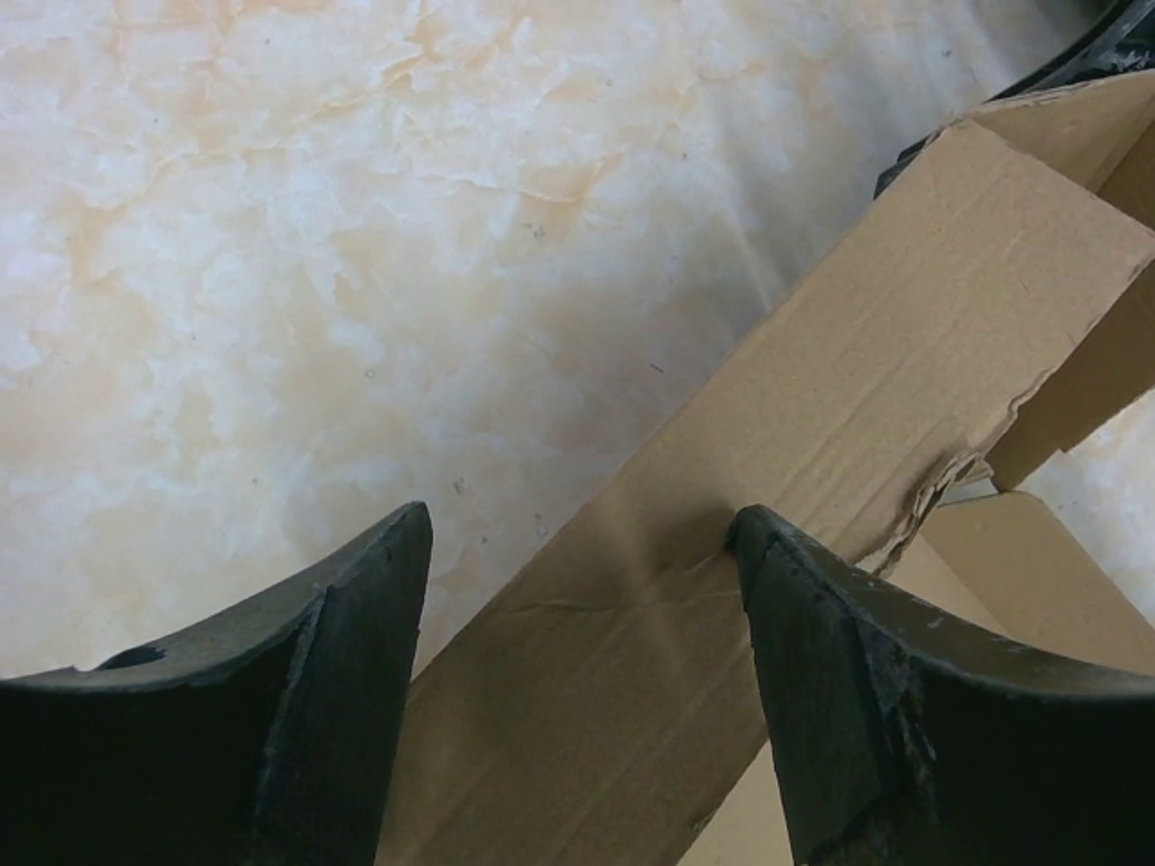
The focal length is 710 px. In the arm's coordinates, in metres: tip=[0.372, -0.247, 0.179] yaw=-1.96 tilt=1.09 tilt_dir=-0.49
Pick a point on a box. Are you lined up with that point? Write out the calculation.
Box: pixel (583, 729)
Spot straight below the gripper: (591, 524)
Offset right in the picture ≈ -0.002 m
Offset up in the picture ≈ -0.041 m
Picture right, in the arm's axes = (cos(yaw), sin(yaw)) = (cos(-1.96), sin(-1.96)) = (-0.379, -0.925)
Picture up, in the arm's axes = (-sin(yaw), cos(yaw)) = (0.925, -0.379)
Move = offset right * picture right + offset up * picture up = -0.002 * (-0.379, -0.925) + (-0.041) * (0.925, -0.379) = (-0.037, 0.017) m
Goal = tip + move = (0.372, -0.247) + (-0.037, 0.017) = (0.335, -0.230) m
Length of the move = sqrt((-0.037)^2 + 0.017^2) = 0.041 m
Lined up (within 0.02 m)? 0.041 >= 0.02, so no
